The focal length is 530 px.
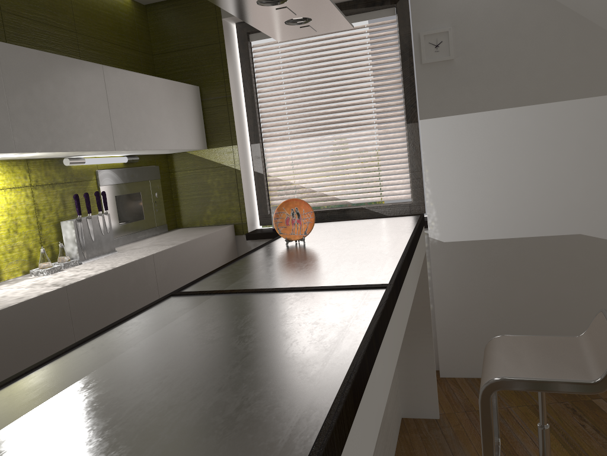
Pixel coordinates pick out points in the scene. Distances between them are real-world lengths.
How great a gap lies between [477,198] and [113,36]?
2.47 m

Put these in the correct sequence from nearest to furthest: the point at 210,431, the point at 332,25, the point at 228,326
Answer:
the point at 210,431 → the point at 228,326 → the point at 332,25

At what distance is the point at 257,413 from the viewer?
2.46 ft

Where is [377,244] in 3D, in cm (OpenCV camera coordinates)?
(28, 6, 202)

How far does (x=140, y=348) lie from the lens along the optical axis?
3.58 feet

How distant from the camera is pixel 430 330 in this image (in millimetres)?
2822

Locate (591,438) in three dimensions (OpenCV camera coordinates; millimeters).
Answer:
(1395, 1018, 2548)

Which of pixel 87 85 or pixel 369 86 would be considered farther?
pixel 369 86

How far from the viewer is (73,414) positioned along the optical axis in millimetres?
812

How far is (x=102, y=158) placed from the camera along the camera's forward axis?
3060mm

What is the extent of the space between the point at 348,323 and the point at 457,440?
1.91 meters

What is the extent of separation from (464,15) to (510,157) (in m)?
0.86

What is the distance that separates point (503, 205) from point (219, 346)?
252 centimetres

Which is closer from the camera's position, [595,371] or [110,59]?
[595,371]

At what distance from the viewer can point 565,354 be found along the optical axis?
1.77 m

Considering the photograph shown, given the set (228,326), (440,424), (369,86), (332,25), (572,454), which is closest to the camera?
(228,326)

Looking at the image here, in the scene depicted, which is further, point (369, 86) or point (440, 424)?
point (369, 86)

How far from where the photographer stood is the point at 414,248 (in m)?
2.05

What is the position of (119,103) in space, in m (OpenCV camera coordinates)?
(-0.96, -0.65, 2.75)

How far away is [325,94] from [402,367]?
12.2 m

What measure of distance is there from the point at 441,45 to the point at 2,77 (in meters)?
2.29

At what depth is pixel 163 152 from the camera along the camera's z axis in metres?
3.55

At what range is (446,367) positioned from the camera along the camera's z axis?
3.38 metres
